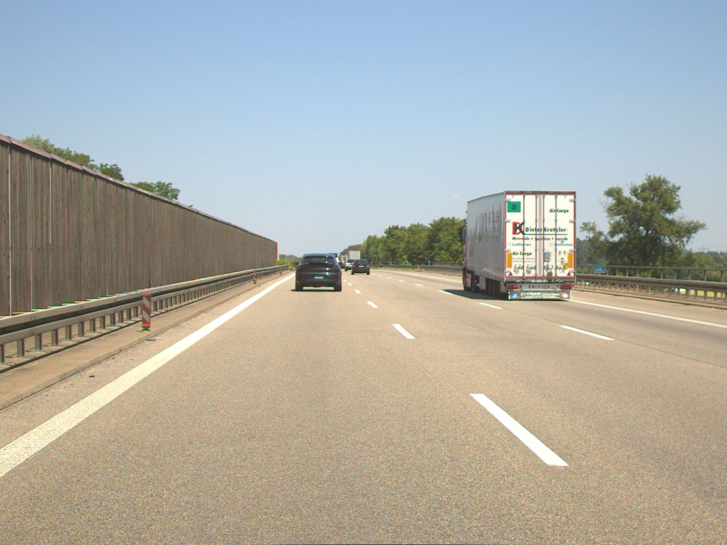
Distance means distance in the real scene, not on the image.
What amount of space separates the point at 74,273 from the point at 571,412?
17.5 m

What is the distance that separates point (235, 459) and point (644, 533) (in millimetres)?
3910

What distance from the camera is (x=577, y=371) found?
20.7 metres

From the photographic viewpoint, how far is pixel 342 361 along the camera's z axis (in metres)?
22.3

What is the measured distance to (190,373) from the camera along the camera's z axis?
19740 millimetres

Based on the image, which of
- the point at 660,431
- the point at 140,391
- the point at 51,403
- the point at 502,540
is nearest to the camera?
the point at 502,540

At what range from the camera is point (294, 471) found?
1102cm

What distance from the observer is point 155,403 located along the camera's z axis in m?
15.8

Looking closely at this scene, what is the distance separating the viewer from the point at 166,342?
2676cm

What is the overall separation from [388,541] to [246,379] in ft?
35.3

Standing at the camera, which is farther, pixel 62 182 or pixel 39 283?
pixel 62 182

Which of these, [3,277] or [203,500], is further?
[3,277]

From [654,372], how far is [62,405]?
28.5 ft

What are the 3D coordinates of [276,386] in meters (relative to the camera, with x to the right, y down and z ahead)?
(-1.01, 1.32, 18.15)

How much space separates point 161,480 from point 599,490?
292 centimetres

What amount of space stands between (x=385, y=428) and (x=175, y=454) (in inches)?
101

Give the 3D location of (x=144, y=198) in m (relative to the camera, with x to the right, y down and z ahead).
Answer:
(-6.01, -2.03, 42.78)

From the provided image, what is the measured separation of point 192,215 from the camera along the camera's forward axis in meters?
57.3

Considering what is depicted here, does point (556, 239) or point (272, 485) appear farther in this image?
point (556, 239)

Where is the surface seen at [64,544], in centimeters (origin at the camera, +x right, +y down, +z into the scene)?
(-157, 141, 816)

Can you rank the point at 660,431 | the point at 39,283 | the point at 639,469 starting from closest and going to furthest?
the point at 639,469
the point at 660,431
the point at 39,283

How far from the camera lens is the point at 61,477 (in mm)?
10589

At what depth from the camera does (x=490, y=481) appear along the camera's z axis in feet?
35.0
